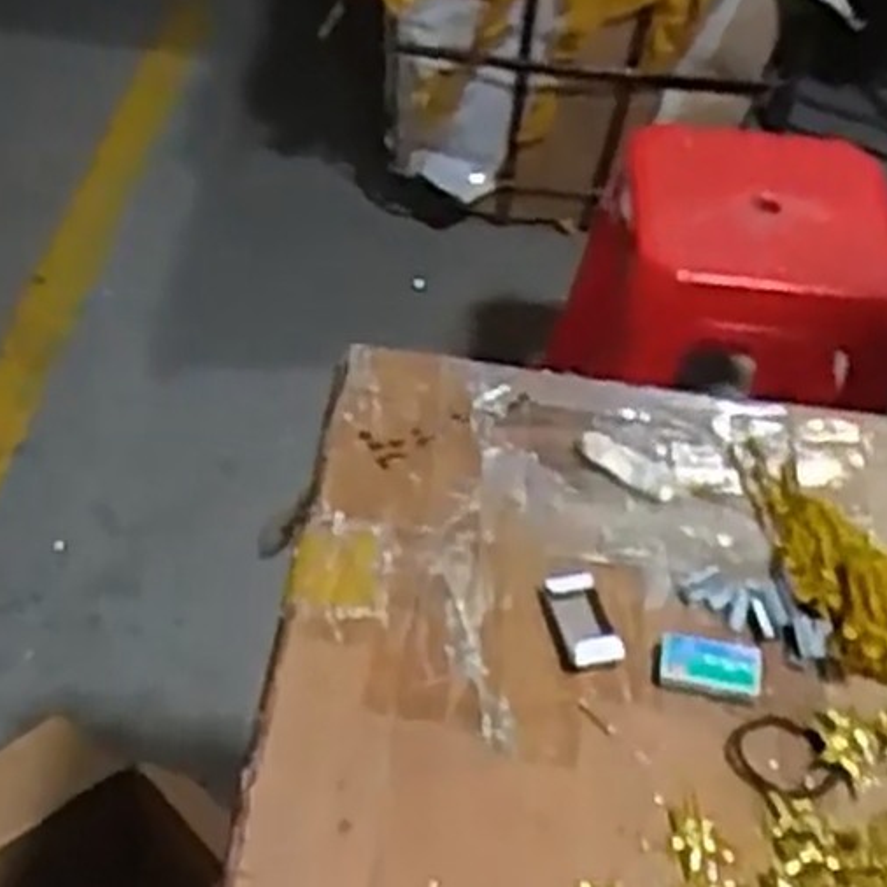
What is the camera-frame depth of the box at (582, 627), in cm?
78.1
